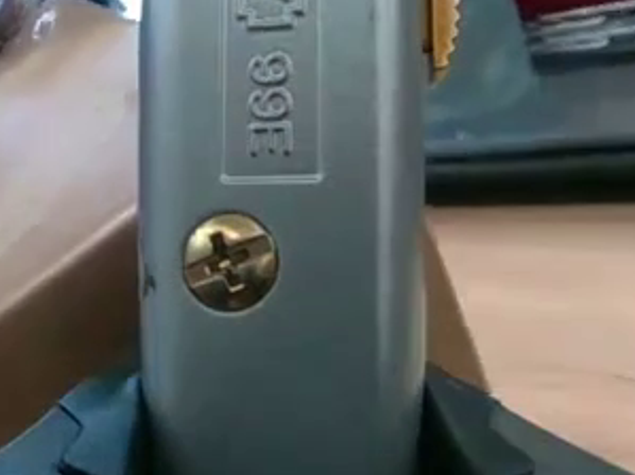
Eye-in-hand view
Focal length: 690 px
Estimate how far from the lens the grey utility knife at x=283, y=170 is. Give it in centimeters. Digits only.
7.3
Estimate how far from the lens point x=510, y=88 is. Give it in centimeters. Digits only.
162.1
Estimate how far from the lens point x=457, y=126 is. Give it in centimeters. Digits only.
172.1
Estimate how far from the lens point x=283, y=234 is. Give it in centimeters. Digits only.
7.2
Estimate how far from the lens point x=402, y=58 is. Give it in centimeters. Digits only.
7.7
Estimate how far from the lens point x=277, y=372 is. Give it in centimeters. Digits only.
7.1
